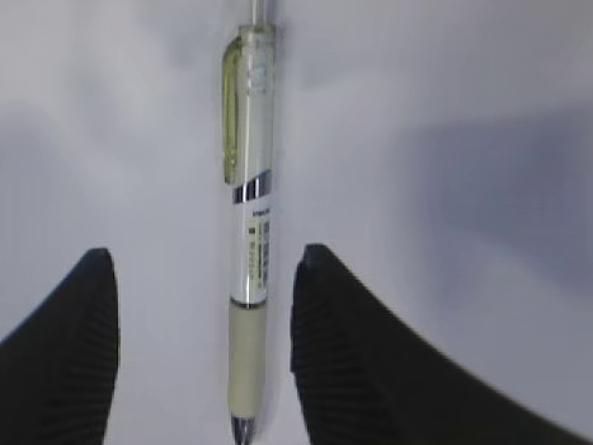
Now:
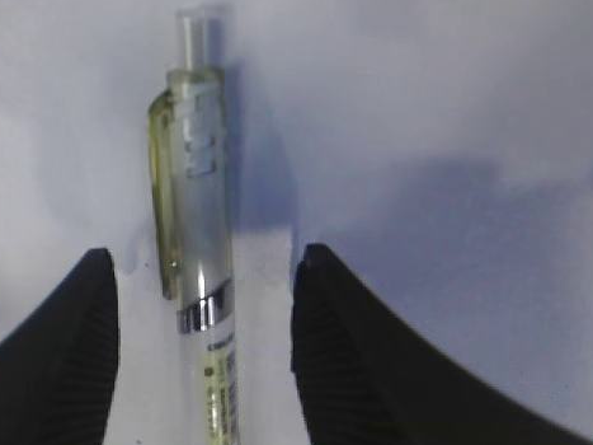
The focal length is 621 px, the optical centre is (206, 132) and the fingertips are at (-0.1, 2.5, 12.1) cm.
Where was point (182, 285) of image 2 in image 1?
[238, 173]
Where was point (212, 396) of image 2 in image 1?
[253, 248]
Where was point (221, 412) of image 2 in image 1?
[258, 261]
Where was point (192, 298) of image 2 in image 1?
[244, 180]
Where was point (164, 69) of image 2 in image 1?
[237, 23]
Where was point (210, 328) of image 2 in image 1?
[255, 200]
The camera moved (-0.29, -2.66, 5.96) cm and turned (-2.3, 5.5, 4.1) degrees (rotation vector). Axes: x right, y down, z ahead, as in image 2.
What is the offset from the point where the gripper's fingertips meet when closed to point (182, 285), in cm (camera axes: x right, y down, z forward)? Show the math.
Match in image 1: (238, 173)
Lens distortion: small
Corrected for the turn = (238, 173) rotated by (2.3, -5.5, -4.1) degrees = (180, 148)
Parallax in y = 148 − 285 = -137 px
Pixels from centre = 148 − 132 = 16 px
Depth = (focal length × move down − pixels from centre × move ahead) / parallax = (621 × (-2.66) − 16 × 5.96) / (-137) = (-1651.86 − 95.36) / (-137) = -1747.22 / (-137) = 12.8 cm
Right of the camera = (x − centre x) × depth / focal length = (182 − 206) × 12.8 / 621 = -0.5 cm
Down from the camera = (y − centre y) × depth / focal length = (285 − 132) × 12.8 / 621 = 3.2 cm
Offset = (right, down, depth) − fingertips = (-0.5, 3.2, 12.8) − (-0.1, 2.5, 12.1) = (-0.4, 0.7, 0.7) cm
Would the fingertips close on that exact spot? yes
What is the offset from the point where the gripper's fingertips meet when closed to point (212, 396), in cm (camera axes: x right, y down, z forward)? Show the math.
Match in image 1: (253, 248)
Lens distortion: small
Corrected for the turn = (253, 248) rotated by (2.3, -5.5, -4.1) degrees = (200, 221)
Parallax in y = 221 − 396 = -175 px
Pixels from centre = 221 − 132 = 89 px
Depth = (focal length × move down − pixels from centre × move ahead) / parallax = (621 × (-2.66) − 89 × 5.96) / (-175) = (-1651.86 − 530.44) / (-175) = -2182.3 / (-175) = 12.5 cm
Right of the camera = (x − centre x) × depth / focal length = (212 − 206) × 12.5 / 621 = 0.1 cm
Down from the camera = (y − centre y) × depth / focal length = (396 − 132) × 12.5 / 621 = 5.3 cm
Offset = (right, down, depth) − fingertips = (0.1, 5.3, 12.5) − (-0.1, 2.5, 12.1) = (0.2, 2.8, 0.4) cm
Would the fingertips close on that exact spot? no
